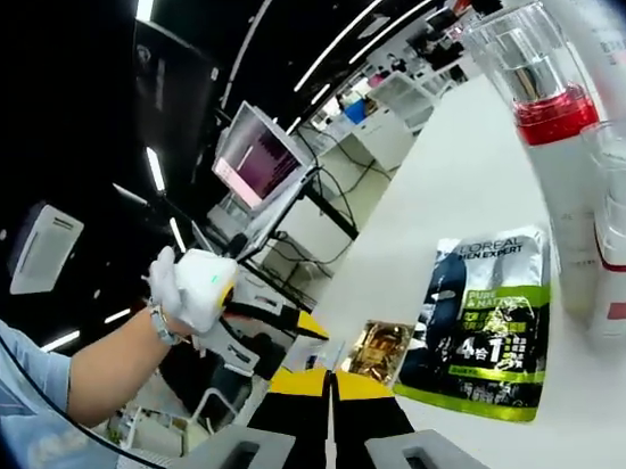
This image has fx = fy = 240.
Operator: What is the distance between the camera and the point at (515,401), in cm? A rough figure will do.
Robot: 7cm
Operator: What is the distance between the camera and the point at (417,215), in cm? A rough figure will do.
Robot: 32cm
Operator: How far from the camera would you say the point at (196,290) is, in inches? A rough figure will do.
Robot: 7in
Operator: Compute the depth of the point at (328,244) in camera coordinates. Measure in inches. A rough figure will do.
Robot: 79in
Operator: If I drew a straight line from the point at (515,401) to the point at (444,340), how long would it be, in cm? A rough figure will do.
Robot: 8cm
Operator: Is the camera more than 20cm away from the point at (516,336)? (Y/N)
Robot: N
